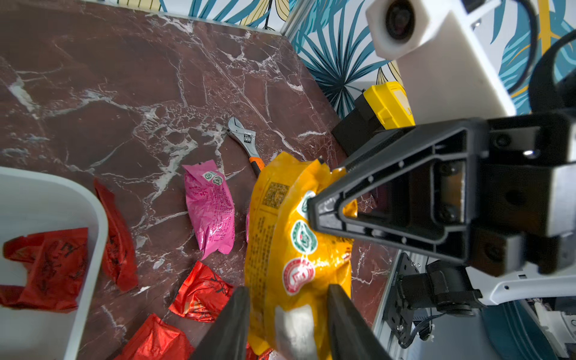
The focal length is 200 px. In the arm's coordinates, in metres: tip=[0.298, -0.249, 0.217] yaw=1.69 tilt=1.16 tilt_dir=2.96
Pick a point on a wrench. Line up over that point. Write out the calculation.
Wrench: pixel (244, 135)
Spot straight below the gripper: (287, 293)
Offset right in the picture ≈ 0.028 m (measured parallel to the ground, though from here the point appears left of the landing spot)
Offset up in the picture ≈ 0.266 m
Picture right, in the arm's axes = (cos(yaw), sin(yaw)) = (cos(1.69), sin(1.69)) = (-0.119, 0.993)
Picture up, in the arm's axes = (-sin(yaw), cos(yaw)) = (-0.993, -0.119)
Move = offset right × picture right + offset up × picture up = 0.028 × (-0.119, 0.993) + 0.266 × (-0.993, -0.119) = (-0.267, -0.004) m
New position = tip + move = (0.298, -0.249) + (-0.267, -0.004) = (0.031, -0.253) m
Length of the move = √((-0.267)² + (-0.004)²) = 0.267 m
Lined up already (within 0.02 m)? 0.267 ≥ 0.02, so no
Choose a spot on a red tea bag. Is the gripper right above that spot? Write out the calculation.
Red tea bag: pixel (205, 293)
Spot straight below the gripper: (287, 293)
Offset right in the picture ≈ 0.009 m (measured parallel to the ground, though from here the point appears left of the landing spot)
Offset up in the picture ≈ 0.017 m
Picture right, in the arm's axes = (cos(yaw), sin(yaw)) = (cos(1.69), sin(1.69)) = (-0.119, 0.993)
Picture up, in the arm's axes = (-sin(yaw), cos(yaw)) = (-0.993, -0.119)
Move = offset right × picture right + offset up × picture up = 0.009 × (-0.119, 0.993) + 0.017 × (-0.993, -0.119) = (-0.018, 0.007) m
New position = tip + move = (0.298, -0.249) + (-0.018, 0.007) = (0.280, -0.242) m
Length of the move = √((-0.018)² + 0.007²) = 0.019 m
Lined up (within 0.02 m)? 0.019 < 0.02, so yes
